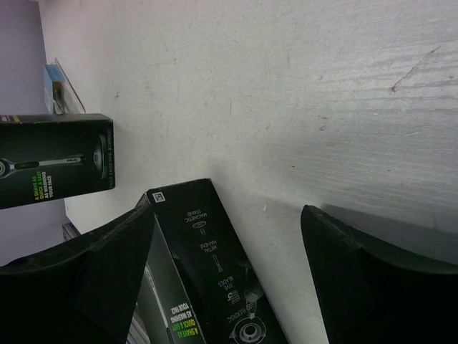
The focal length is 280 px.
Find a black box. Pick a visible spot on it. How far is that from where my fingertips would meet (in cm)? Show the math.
Where the fingertips would meet: pixel (222, 206), depth ~ 14.9 cm
Black box: pixel (56, 157), depth ~ 33.3 cm
Ahead = object depth - fingertip depth = 33.3 - 14.9 = 18.4 cm
Right of the fingertips ~ -20.2 cm
Down from the fingertips ~ -3.5 cm
Straight-line distance = sqrt(ahead**2 + right**2 + down**2) = sqrt(18.4**2 + (-20.2)**2 + (-3.5)**2) = 27.5 cm
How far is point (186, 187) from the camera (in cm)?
20.6
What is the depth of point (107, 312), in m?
0.095
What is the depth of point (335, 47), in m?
0.133
